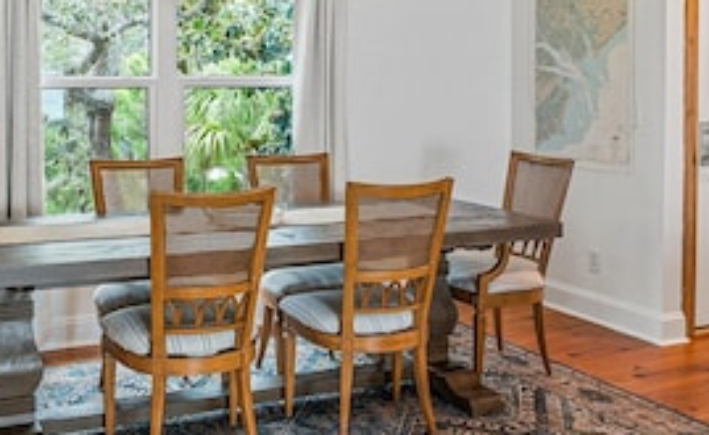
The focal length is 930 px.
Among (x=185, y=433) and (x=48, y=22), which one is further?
(x=48, y=22)

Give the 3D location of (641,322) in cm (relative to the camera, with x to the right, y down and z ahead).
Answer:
(146, 52, 488)

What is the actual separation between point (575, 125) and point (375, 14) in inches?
50.9

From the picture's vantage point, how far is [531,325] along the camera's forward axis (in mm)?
5127

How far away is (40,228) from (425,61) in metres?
2.67

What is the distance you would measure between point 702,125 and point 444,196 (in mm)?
2198

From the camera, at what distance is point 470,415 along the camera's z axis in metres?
3.70

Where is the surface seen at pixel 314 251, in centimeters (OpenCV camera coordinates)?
(-14, 12, 332)

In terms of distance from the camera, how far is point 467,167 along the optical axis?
224 inches

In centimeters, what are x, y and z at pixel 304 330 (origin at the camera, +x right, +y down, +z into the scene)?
(-19, 41, 349)

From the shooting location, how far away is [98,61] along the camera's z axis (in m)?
4.66

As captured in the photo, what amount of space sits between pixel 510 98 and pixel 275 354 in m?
2.36

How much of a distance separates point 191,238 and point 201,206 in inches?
8.2

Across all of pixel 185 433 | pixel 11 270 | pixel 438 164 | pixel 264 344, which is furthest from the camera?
pixel 438 164

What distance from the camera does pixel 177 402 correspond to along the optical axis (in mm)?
3496

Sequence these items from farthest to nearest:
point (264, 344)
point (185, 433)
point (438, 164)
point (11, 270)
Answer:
point (438, 164) → point (264, 344) → point (185, 433) → point (11, 270)

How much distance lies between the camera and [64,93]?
15.1 feet

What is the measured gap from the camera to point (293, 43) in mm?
5091

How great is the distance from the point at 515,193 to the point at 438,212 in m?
1.11

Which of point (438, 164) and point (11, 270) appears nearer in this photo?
point (11, 270)

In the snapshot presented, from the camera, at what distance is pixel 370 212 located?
319 cm

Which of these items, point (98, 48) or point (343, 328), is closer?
point (343, 328)

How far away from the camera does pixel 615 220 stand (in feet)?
16.6
